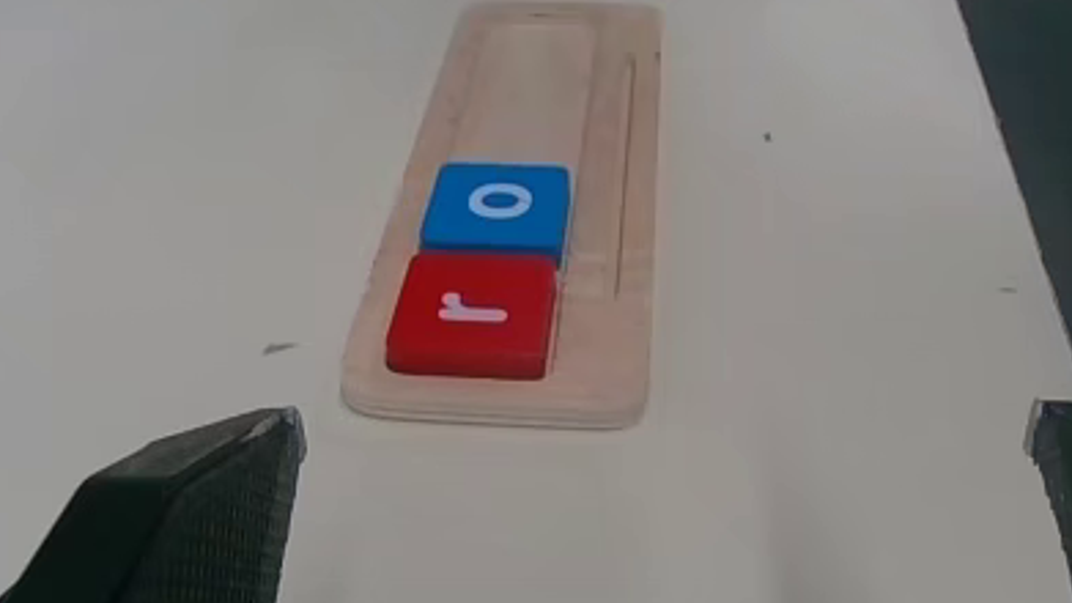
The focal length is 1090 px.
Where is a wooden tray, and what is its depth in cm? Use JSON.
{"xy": [544, 83], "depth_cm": 27.7}
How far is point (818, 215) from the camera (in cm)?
24.2
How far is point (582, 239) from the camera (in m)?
0.225
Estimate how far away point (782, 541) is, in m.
0.176
